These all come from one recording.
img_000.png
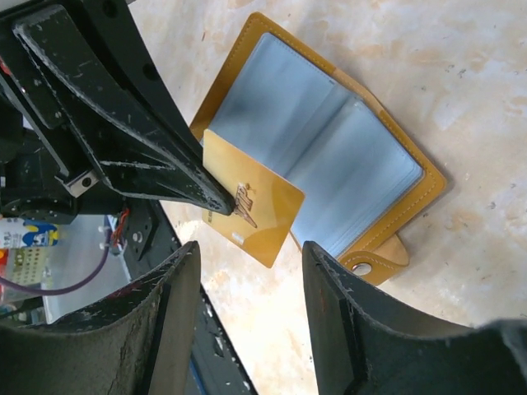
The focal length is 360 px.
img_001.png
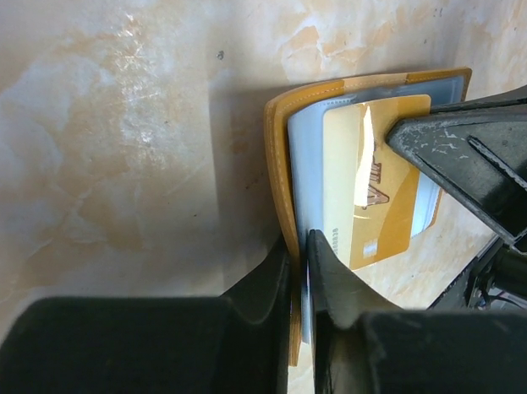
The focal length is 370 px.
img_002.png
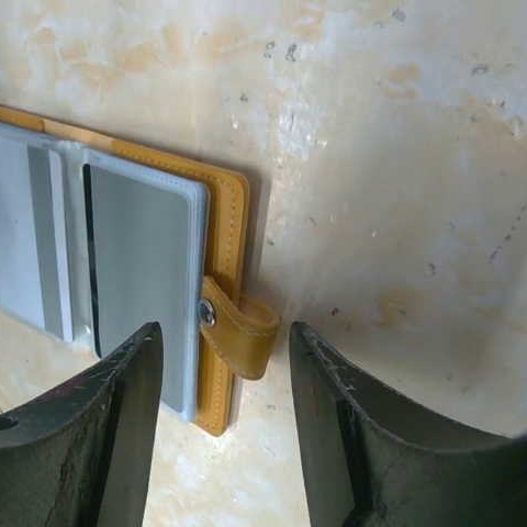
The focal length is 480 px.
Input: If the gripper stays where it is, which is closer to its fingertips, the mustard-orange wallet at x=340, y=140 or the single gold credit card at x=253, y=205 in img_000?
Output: the single gold credit card
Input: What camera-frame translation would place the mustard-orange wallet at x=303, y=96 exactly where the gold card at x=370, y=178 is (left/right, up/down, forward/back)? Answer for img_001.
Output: right by 1.2 inches, down by 1.1 inches, forward by 1.4 inches
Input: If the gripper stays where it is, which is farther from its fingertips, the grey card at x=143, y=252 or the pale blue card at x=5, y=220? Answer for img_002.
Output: the pale blue card
